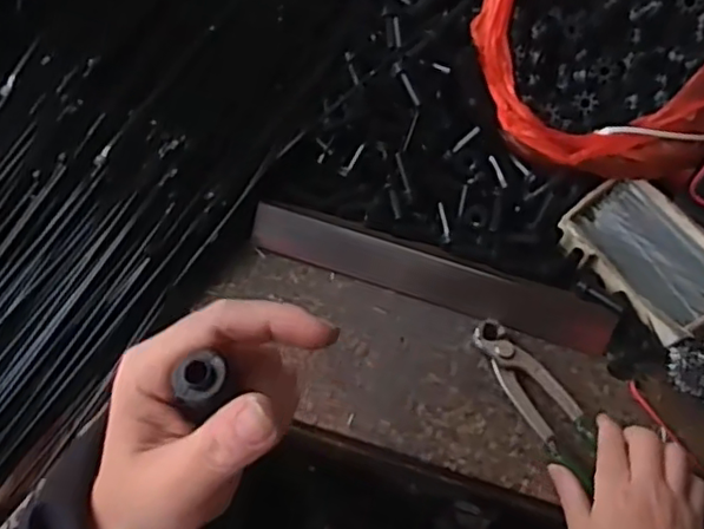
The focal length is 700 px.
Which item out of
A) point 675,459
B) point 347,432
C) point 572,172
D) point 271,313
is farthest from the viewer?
point 572,172

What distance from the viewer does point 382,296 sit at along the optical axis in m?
0.55

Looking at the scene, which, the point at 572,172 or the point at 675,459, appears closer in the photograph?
the point at 675,459

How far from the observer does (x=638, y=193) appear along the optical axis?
22.14 inches

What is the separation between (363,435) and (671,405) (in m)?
0.23

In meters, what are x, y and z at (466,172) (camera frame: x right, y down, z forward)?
(0.092, -0.074, 0.563)

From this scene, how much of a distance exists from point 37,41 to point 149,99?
92 millimetres

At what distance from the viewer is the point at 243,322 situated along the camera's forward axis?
0.25m

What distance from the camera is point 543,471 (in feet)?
1.59

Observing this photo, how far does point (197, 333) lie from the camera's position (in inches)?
9.97

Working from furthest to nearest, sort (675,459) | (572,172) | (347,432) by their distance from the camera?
(572,172)
(347,432)
(675,459)

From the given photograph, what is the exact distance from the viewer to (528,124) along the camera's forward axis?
51.8 centimetres

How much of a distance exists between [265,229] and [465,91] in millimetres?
192

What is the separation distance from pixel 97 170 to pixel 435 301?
0.28 metres

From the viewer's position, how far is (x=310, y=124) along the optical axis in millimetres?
570

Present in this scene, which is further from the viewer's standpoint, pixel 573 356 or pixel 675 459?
pixel 573 356

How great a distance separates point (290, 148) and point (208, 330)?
0.33m

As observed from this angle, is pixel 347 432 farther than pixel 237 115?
No

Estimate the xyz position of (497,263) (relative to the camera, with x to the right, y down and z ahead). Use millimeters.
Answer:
(113, 0, 542)

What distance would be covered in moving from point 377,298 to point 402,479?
2.503 feet

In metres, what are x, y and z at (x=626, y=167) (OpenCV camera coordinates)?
(0.212, -0.075, 0.533)

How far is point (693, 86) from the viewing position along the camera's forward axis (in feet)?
1.64

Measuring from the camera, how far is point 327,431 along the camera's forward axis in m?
0.50
